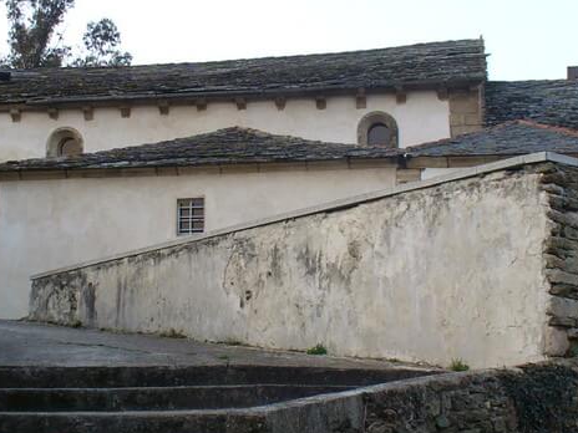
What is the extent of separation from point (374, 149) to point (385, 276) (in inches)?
326

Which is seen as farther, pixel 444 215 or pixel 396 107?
pixel 396 107

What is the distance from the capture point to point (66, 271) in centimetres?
1555

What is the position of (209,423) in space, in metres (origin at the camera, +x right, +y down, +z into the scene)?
(-0.58, 1.51, 6.08)

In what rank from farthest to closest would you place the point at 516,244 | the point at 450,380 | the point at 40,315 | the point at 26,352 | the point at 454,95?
1. the point at 454,95
2. the point at 40,315
3. the point at 26,352
4. the point at 516,244
5. the point at 450,380

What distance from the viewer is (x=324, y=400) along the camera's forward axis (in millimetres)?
4464

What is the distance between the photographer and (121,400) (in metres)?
6.62

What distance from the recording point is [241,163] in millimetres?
17141

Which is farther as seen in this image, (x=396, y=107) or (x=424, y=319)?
(x=396, y=107)

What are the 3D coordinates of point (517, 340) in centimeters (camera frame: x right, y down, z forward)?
(196, 106, 721)

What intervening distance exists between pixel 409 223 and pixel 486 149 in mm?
7383

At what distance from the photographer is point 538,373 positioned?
644 cm

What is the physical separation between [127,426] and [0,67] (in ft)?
89.0

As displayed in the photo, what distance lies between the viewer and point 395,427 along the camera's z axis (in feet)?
16.4

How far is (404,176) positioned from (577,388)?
9.83m

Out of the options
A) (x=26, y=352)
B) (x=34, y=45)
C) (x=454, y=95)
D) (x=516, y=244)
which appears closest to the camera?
(x=516, y=244)

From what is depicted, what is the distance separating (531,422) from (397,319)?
2602 mm

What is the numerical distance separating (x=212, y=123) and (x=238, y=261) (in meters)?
11.3

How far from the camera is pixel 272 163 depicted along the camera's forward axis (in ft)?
55.9

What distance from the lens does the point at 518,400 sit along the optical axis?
6.14 m

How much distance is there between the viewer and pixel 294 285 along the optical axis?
10.2 meters

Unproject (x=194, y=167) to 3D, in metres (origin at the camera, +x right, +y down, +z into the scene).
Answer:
(-1.96, -1.02, 17.46)

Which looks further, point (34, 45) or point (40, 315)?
point (34, 45)
